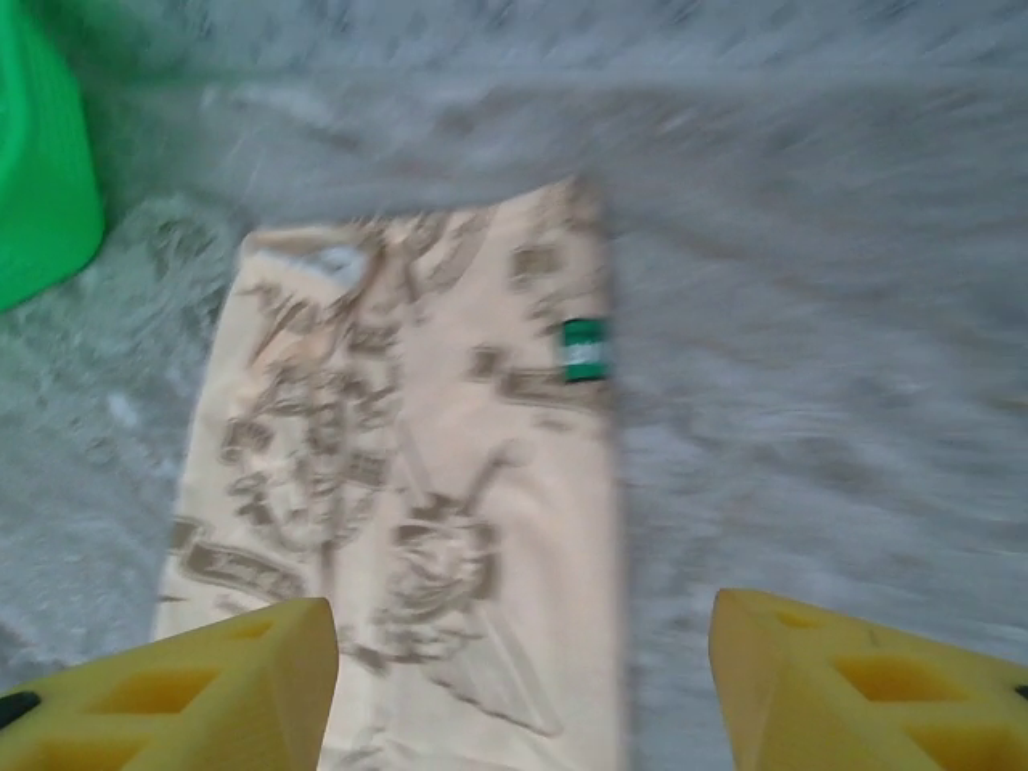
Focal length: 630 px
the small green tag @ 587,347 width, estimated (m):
0.026
